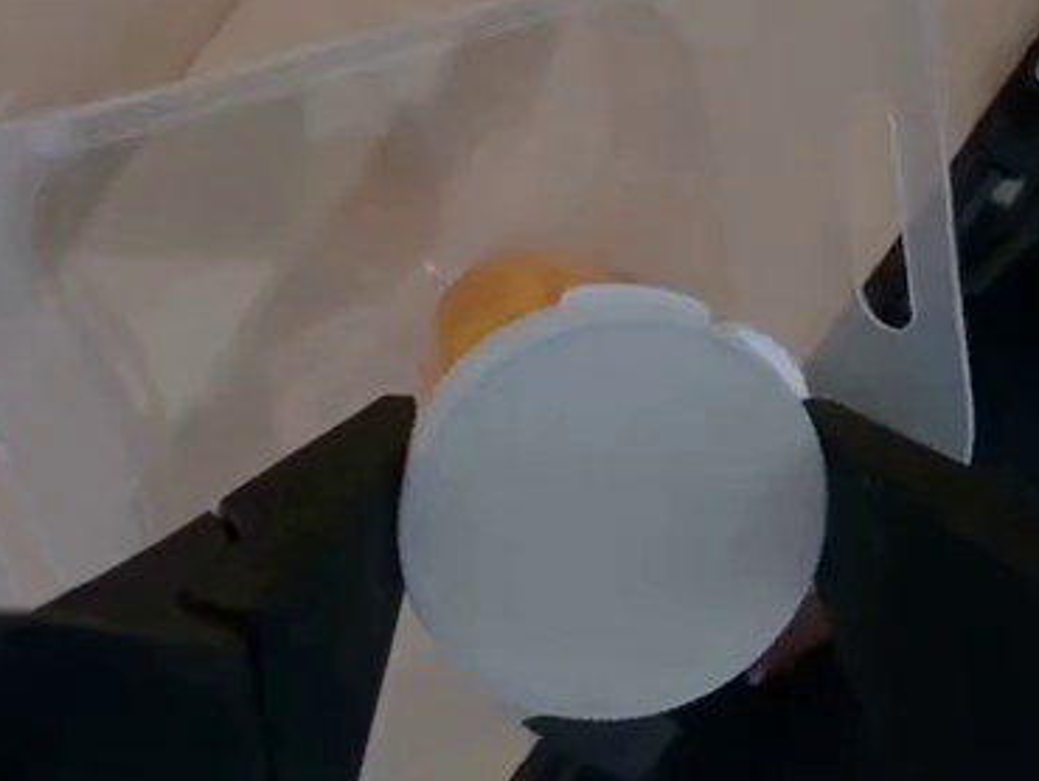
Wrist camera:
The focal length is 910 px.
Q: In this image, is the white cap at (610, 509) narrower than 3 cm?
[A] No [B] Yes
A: [A]
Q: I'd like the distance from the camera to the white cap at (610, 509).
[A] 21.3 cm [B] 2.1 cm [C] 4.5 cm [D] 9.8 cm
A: [D]
